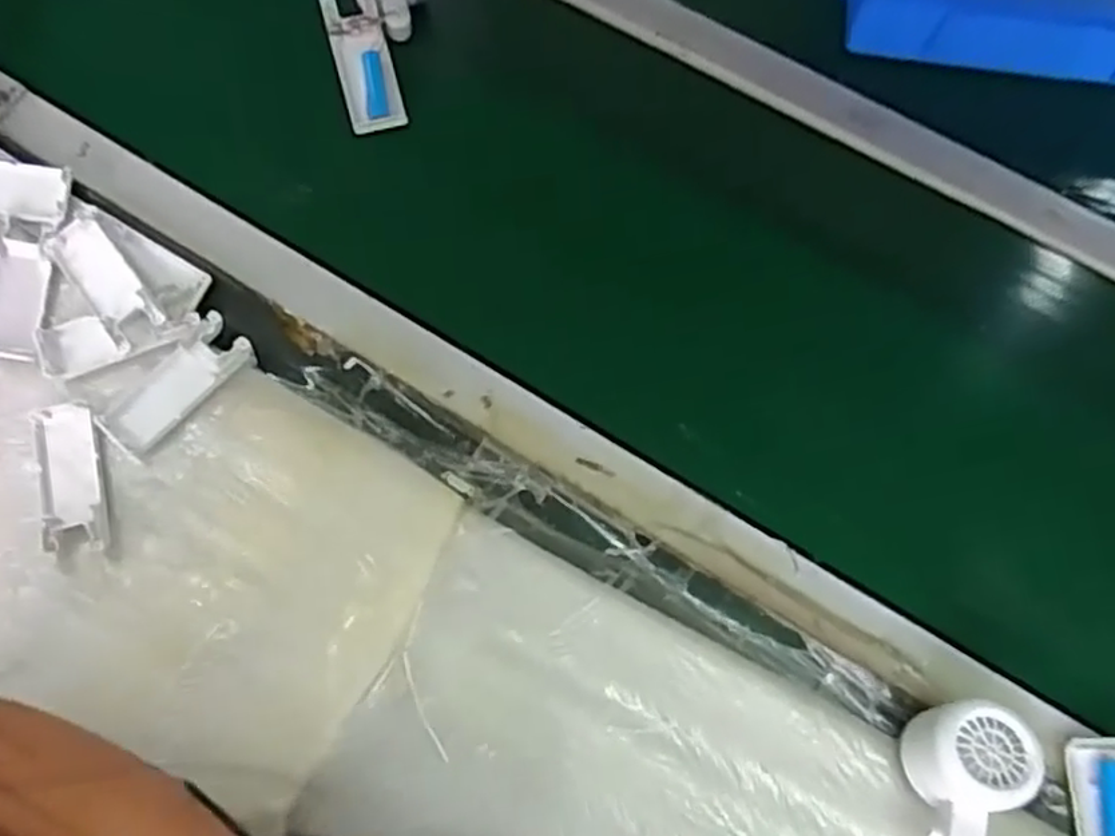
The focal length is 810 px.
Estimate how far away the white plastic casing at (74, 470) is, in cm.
52.0
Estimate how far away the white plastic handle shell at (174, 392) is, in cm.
53.1
